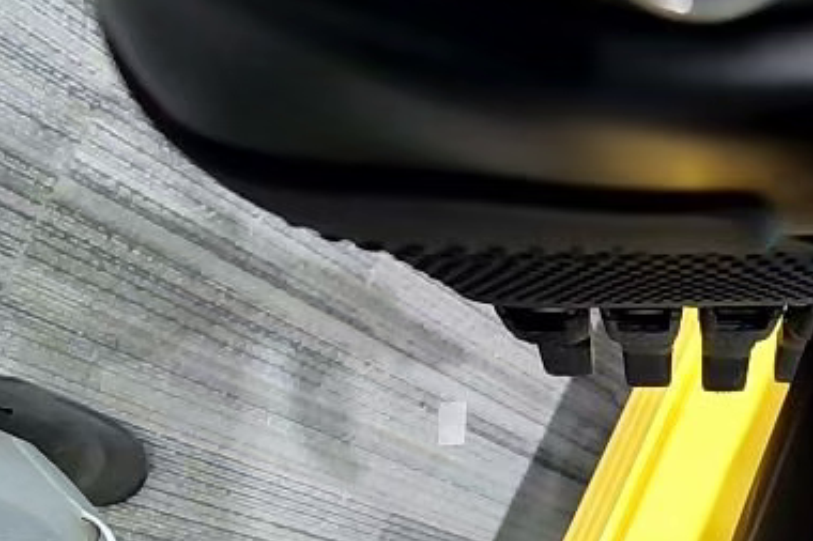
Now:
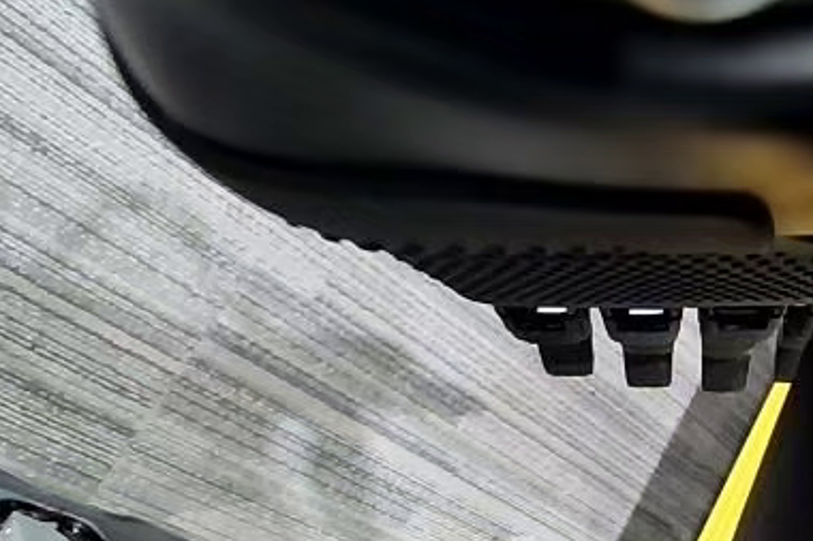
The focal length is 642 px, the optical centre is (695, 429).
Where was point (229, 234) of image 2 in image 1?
[75, 54]
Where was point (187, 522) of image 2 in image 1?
[75, 384]
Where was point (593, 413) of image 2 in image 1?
hidden
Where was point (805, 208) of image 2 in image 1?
on the gripper
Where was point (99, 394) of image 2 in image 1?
out of view
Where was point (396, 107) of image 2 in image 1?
on the gripper
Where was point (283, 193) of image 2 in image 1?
on the gripper
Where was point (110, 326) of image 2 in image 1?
out of view
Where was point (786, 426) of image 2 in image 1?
on the gripper
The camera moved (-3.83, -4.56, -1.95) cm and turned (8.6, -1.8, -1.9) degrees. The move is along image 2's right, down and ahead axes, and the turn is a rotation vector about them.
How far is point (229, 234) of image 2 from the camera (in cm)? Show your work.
In image 1: (75, 54)
Lens distortion: too large to triangulate
Estimated depth: about 46.2 cm
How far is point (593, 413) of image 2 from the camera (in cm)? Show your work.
In image 1: hidden, so can't triangulate
Estimated depth: about 66.0 cm
